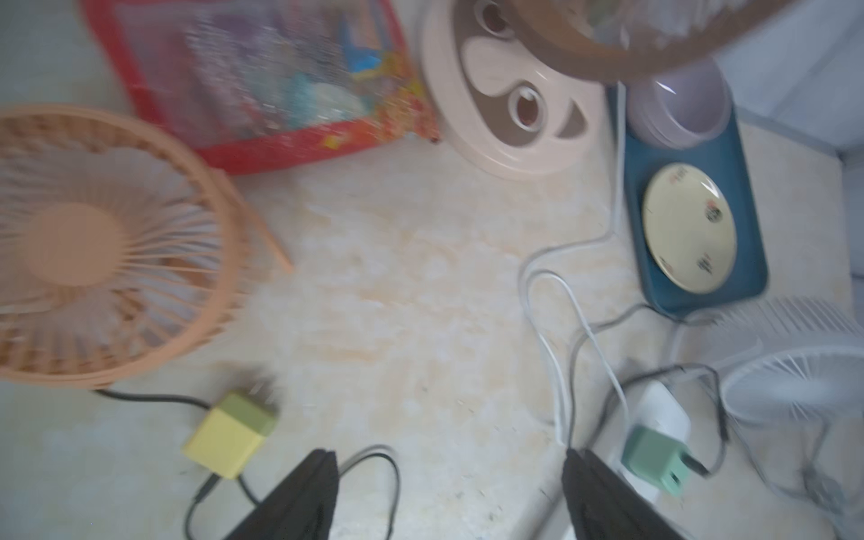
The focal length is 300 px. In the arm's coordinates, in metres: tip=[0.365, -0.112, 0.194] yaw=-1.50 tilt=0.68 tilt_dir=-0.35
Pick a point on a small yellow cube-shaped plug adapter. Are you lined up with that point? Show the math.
Small yellow cube-shaped plug adapter: pixel (228, 434)
Spot straight below the gripper: (373, 366)
Gap right in the picture ~ -0.098 m
Gap up in the picture ~ -0.035 m
Picture right, in the arm's axes = (cos(yaw), sin(yaw)) = (cos(-1.50), sin(-1.50)) = (0.071, -0.997)
Picture up, in the arm's axes = (-sin(yaw), cos(yaw)) = (0.997, 0.071)
Move = gap right * picture right + gap up * picture up = -0.098 * (0.071, -0.997) + (-0.035) * (0.997, 0.071) = (-0.042, 0.095) m
Goal = tip + move = (0.365, -0.112) + (-0.042, 0.095) = (0.323, -0.017) m
Distance to move = sqrt((-0.042)**2 + 0.095**2) = 0.104 m
Lined up (within 0.02 m)? 0.104 >= 0.02, so no
